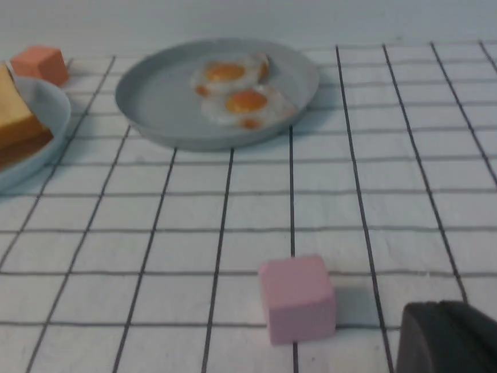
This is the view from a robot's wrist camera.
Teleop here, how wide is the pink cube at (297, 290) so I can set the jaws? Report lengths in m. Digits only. 0.036
